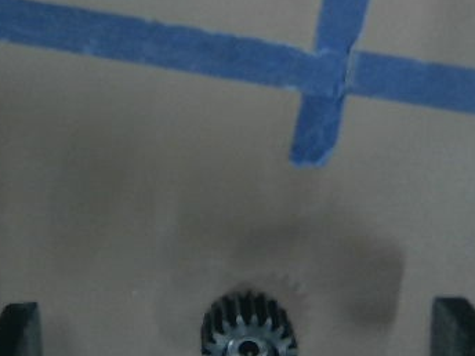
What depth would a depth sensor at the camera report for the small black toothed gear? Answer in cm.
The estimated depth of the small black toothed gear from the camera is 14.7 cm.

What translation, sideways and vertical only, points the jaws at the small black toothed gear? Answer in cm.
Aiming the tool tip at the small black toothed gear without moving forward requires 0.4 cm right and 0.1 cm down.

